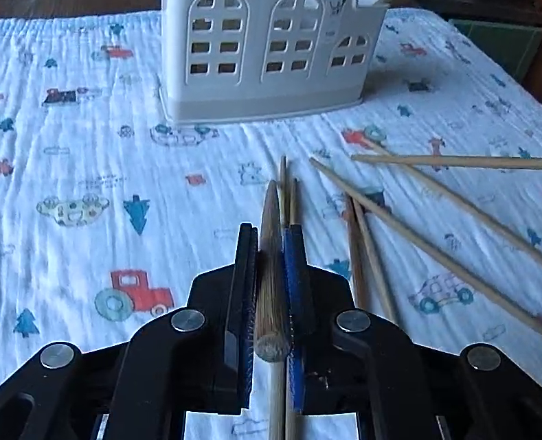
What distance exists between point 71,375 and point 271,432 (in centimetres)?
16.2

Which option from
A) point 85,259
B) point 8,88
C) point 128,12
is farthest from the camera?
point 128,12

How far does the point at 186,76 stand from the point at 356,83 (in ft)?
0.536

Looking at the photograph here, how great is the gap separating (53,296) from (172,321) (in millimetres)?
183

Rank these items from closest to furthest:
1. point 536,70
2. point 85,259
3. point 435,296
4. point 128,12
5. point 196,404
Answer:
point 196,404, point 85,259, point 435,296, point 128,12, point 536,70

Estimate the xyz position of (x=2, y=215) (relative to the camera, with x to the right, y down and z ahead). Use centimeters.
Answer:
(-18.6, 0.6, 25.4)

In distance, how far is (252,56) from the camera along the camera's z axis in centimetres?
31.1

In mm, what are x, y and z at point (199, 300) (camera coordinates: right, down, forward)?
(-17, 19, 99)

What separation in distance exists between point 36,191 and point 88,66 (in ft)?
0.559

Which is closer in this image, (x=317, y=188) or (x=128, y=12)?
(x=317, y=188)

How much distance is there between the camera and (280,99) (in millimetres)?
355

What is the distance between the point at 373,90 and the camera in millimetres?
421

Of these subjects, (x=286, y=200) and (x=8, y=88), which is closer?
(x=286, y=200)

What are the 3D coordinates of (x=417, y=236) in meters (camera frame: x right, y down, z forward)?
(0.105, 0.015, 0.295)

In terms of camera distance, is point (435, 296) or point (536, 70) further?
point (536, 70)

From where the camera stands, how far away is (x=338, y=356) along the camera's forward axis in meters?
0.084

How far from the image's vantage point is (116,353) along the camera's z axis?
0.084m

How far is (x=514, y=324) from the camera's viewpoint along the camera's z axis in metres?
0.260

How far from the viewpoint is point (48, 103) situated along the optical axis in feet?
1.096

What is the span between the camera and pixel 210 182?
1.003 ft

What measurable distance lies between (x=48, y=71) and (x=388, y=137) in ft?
1.113

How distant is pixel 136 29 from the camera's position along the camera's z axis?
17.11 inches

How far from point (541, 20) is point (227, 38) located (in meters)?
1.062
